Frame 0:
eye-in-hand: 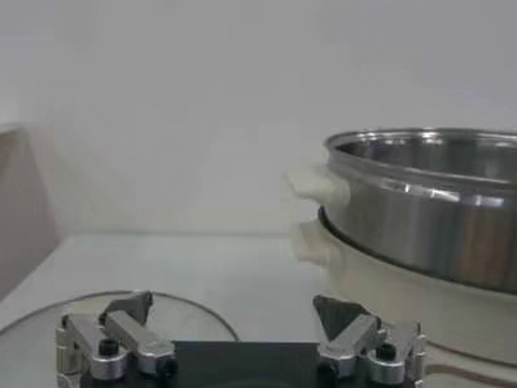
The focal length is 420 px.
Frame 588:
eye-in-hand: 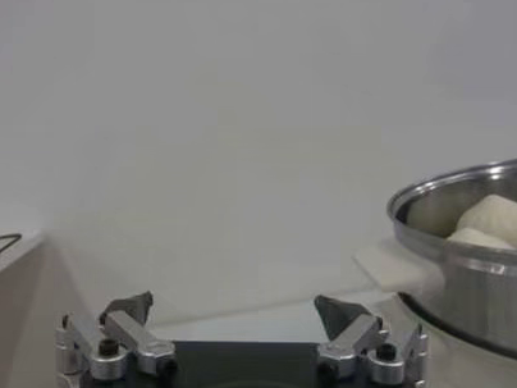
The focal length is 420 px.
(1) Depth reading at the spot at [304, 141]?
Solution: 66.9 cm
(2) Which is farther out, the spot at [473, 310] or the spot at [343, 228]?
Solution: The spot at [343, 228]
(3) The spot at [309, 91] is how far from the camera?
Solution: 65.5 cm
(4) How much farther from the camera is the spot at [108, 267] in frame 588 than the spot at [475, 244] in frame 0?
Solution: 40.1 cm
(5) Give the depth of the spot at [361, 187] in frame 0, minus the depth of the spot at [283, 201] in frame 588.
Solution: -34.1 cm
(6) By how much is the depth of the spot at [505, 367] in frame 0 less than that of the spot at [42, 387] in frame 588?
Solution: 42.5 cm
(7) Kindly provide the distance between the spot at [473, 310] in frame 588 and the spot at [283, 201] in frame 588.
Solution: 40.5 cm
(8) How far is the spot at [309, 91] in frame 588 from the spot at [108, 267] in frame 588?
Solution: 43.5 cm
